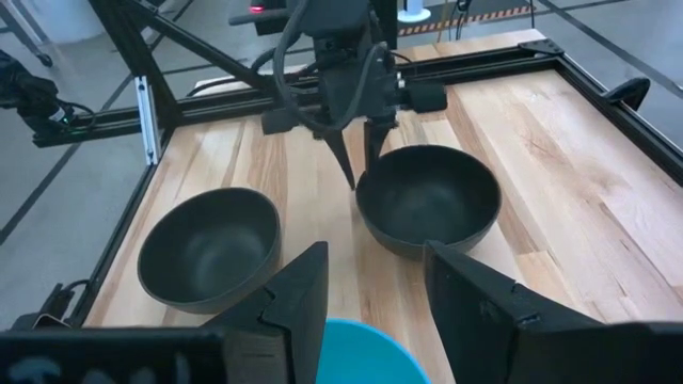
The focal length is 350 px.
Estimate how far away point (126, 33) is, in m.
0.54
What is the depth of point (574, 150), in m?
0.48
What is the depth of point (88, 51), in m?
3.20
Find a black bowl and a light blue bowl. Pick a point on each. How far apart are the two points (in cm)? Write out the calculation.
Black bowl: pixel (209, 252), depth ≈ 40.9 cm
Light blue bowl: pixel (364, 357), depth ≈ 25.1 cm
Gap across the image ≈ 18.0 cm
Depth gap = 40.9 - 25.1 = 15.8 cm
Straight-line distance = √(gap across the image² + depth gap²) = √(18.0² + 15.8²) = 24.0 cm
